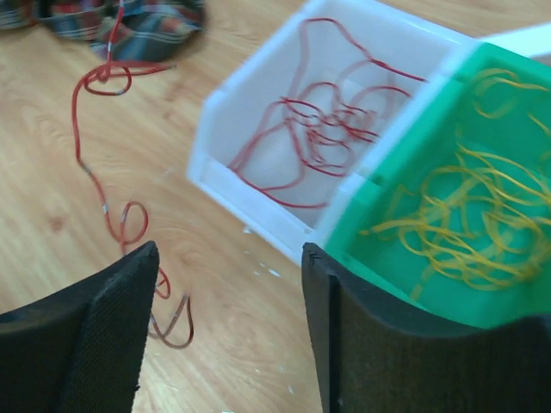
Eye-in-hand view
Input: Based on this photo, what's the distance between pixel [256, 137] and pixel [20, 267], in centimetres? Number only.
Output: 23.1
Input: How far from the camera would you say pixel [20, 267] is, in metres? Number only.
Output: 0.298
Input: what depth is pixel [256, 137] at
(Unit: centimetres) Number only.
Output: 30.9
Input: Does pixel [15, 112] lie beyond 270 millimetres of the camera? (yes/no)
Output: yes
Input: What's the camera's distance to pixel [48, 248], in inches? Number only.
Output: 11.9
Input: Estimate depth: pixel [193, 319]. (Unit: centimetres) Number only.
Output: 26.8
